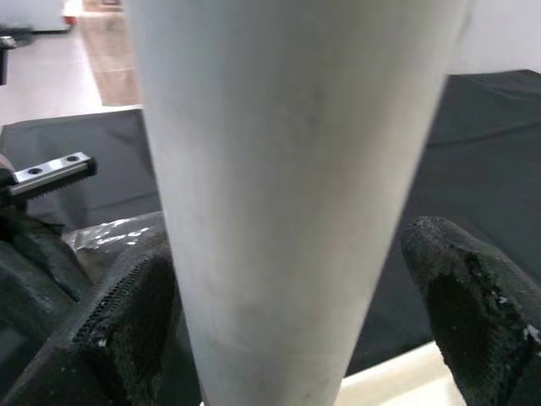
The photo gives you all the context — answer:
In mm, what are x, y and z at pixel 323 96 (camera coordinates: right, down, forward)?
(7, -13, 44)

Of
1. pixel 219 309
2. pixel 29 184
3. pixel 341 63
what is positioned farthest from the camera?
pixel 29 184

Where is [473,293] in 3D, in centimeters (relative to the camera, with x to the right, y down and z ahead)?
(4.0, 1.9, 6.7)

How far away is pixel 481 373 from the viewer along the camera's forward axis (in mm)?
64

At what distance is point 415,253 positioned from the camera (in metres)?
0.089

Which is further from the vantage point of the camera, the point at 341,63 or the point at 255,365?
the point at 255,365

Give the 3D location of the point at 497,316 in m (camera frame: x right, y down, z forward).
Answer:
(0.041, 0.021, 0.062)

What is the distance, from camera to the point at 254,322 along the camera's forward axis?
0.061 metres

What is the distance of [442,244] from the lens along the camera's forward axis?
0.079 m

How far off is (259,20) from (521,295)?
0.207ft

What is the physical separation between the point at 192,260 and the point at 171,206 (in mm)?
10

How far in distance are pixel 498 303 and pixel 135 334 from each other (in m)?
0.068

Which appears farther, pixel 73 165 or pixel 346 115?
pixel 73 165

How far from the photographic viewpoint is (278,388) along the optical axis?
0.072 metres

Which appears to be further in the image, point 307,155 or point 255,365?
point 255,365

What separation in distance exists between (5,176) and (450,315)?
196mm

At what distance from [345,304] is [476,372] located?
29mm

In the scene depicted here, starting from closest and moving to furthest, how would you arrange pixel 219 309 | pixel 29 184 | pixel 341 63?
pixel 341 63 → pixel 219 309 → pixel 29 184

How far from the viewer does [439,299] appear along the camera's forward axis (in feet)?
0.252

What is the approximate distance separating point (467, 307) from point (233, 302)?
0.154 ft

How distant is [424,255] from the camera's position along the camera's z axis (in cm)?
8.4

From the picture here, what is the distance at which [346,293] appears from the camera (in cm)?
6.1

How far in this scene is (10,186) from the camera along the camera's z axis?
16.4cm
